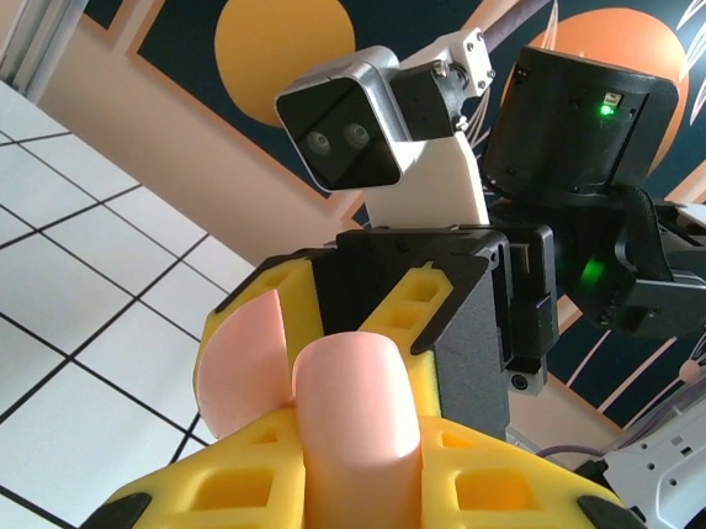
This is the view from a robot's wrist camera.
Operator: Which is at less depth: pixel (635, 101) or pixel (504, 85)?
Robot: pixel (635, 101)
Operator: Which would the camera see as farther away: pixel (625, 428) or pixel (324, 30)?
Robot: pixel (625, 428)
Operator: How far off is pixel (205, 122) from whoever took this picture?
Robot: 64.4 cm
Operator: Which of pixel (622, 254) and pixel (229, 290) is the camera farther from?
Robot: pixel (229, 290)
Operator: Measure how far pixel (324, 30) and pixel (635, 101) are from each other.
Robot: 47.7 cm
